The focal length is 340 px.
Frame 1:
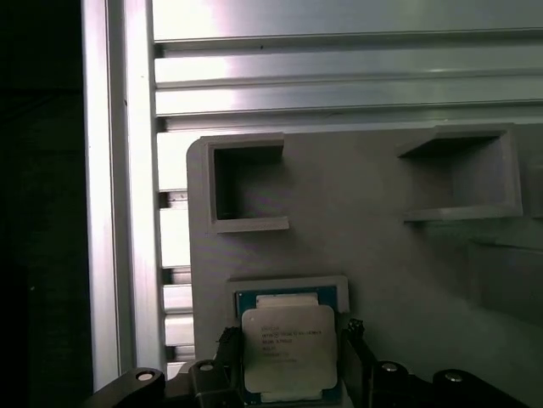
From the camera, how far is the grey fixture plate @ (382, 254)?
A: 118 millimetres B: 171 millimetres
B
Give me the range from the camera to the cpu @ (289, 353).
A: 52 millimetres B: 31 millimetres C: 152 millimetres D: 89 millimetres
C
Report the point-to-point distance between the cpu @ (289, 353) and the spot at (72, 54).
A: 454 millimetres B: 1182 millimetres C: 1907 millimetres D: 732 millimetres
B
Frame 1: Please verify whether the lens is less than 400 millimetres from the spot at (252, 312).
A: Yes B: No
A
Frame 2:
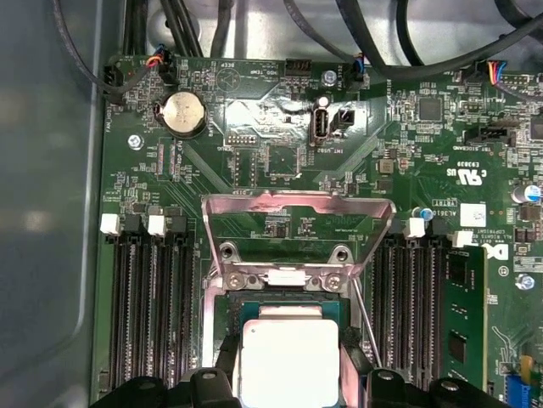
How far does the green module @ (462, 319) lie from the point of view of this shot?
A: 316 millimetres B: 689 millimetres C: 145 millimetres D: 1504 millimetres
C
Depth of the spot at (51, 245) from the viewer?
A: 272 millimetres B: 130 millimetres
B
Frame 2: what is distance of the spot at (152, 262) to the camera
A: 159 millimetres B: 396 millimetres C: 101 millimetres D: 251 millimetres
A
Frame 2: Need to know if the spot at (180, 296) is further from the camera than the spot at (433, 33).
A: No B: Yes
A
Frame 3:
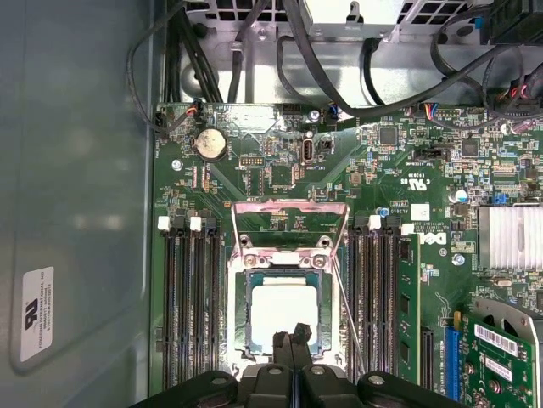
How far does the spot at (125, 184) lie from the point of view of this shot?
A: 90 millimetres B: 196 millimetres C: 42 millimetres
B
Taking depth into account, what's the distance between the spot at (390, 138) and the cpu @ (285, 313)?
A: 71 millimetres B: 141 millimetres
B
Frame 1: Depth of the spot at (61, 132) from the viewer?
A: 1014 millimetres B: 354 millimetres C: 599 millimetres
A
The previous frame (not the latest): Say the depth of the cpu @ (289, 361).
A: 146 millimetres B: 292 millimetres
A
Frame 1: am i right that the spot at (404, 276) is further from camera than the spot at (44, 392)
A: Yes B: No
B
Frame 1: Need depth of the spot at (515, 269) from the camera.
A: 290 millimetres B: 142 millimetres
B
